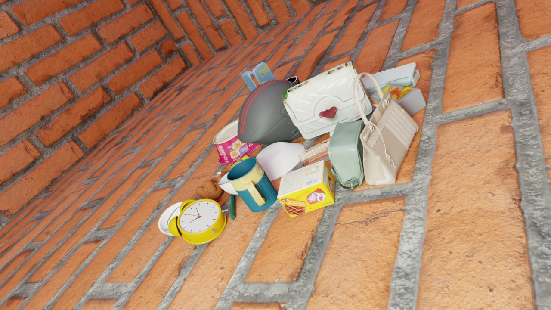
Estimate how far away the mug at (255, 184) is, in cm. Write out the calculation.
Edge pixels: (237, 162), (267, 208)
Actual size ~ 12.7 cm
Size in the image = sqrt((267 - 237)**2 + (208 - 162)**2) = 55 px
Focal length ~ 390 px
Depth = focal length * actual size / size in the image = 390 * 12.7 / 55 = 90.1 cm
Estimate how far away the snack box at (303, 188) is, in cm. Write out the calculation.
Edge pixels: (278, 199), (335, 178)
Actual size ~ 13.0 cm
Size in the image = sqrt((335 - 278)**2 + (199 - 178)**2) = 61 px
Depth = focal length * actual size / size in the image = 390 * 13.0 / 61 = 83.1 cm
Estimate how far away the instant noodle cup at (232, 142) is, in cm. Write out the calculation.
Edge pixels: (238, 119), (220, 164)
Actual size ~ 15.7 cm
Size in the image = sqrt((238 - 220)**2 + (164 - 119)**2) = 48 px
Depth = focal length * actual size / size in the image = 390 * 15.7 / 48 = 127.6 cm
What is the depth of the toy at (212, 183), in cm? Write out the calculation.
Edge pixels: (197, 194), (226, 172)
Actual size ~ 10.3 cm
Size in the image = sqrt((226 - 197)**2 + (194 - 172)**2) = 36 px
Depth = focal length * actual size / size in the image = 390 * 10.3 / 36 = 111.6 cm
